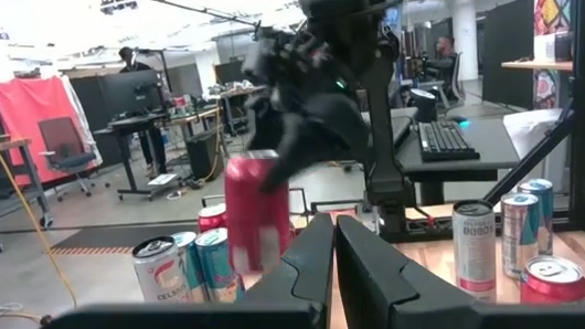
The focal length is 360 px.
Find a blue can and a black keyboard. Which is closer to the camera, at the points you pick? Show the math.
Blue can: at (539, 187), depth ≈ 59.7 cm
Black keyboard: at (444, 145), depth ≈ 108.4 cm
Comparison: 59.7 < 108.4
Closer to the camera: blue can
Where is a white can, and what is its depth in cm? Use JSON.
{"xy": [472, 212], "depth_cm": 51.3}
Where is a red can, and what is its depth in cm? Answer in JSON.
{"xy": [554, 284], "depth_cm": 38.8}
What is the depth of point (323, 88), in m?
0.357
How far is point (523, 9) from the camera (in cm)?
418.7
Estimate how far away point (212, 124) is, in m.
5.397
